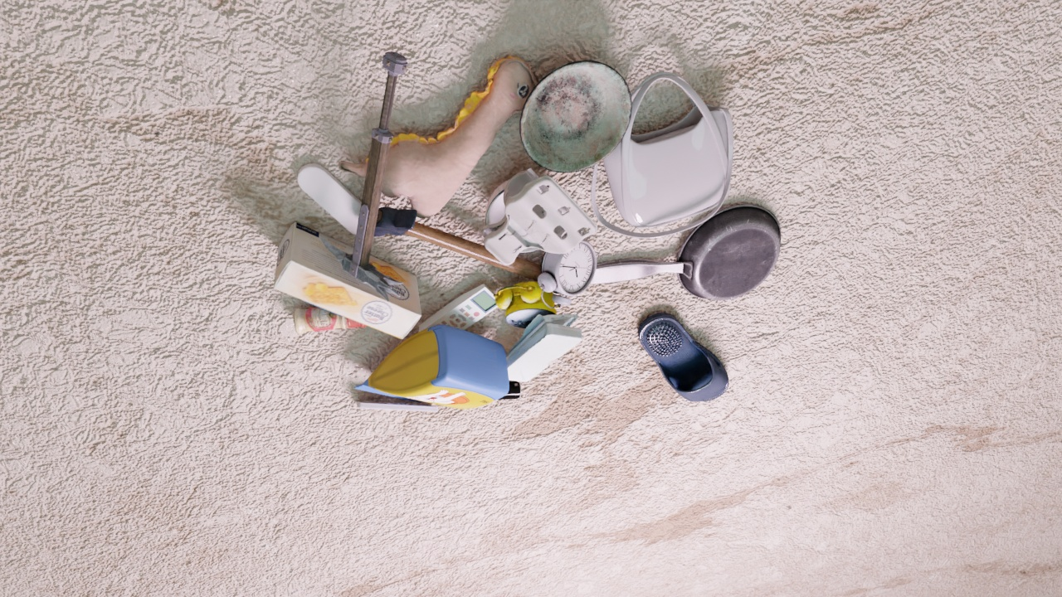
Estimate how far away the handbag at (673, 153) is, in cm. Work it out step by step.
Endpoints: (660, 72), (660, 236)
Actual size ~ 23.4 cm
Size in the image = 236 - 72 = 164 px
Focal length ~ 760 px
Depth = focal length * actual size / size in the image = 760 * 23.4 / 164 = 108.4 cm
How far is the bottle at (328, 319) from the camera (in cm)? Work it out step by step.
Endpoints: (296, 331), (363, 325)
Actual size ~ 10.4 cm
Size in the image = sqrt((363 - 296)**2 + (331 - 325)**2) = 67 px
Depth = focal length * actual size / size in the image = 760 * 10.4 / 67 = 118.0 cm
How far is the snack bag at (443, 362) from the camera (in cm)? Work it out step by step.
Endpoints: (378, 365), (510, 390)
Actual size ~ 22.0 cm
Size in the image = sqrt((510 - 378)**2 + (390 - 365)**2) = 134 px
Depth = focal length * actual size / size in the image = 760 * 22.0 / 134 = 124.8 cm
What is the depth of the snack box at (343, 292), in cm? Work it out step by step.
Endpoints: (278, 252), (421, 314)
Actual size ~ 22.7 cm
Size in the image = sqrt((421 - 278)**2 + (314 - 252)**2) = 156 px
Depth = focal length * actual size / size in the image = 760 * 22.7 / 156 = 110.6 cm
